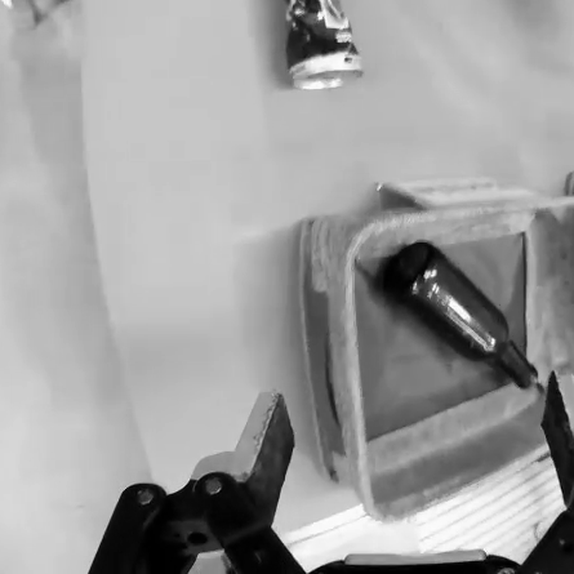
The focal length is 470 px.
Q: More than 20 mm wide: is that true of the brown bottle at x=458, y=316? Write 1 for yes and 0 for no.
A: 1
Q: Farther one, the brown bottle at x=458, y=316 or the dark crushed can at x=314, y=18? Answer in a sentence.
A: In this photo, of the brown bottle at x=458, y=316 and the dark crushed can at x=314, y=18, the more distant one is the brown bottle.
